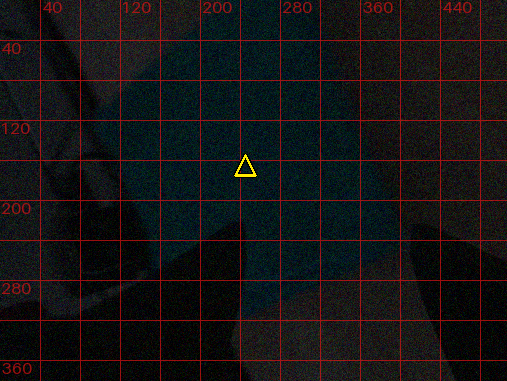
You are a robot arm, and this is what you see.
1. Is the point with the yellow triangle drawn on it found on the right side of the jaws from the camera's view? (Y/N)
N
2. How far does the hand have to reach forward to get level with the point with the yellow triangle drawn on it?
About 8.0cm, forward only.
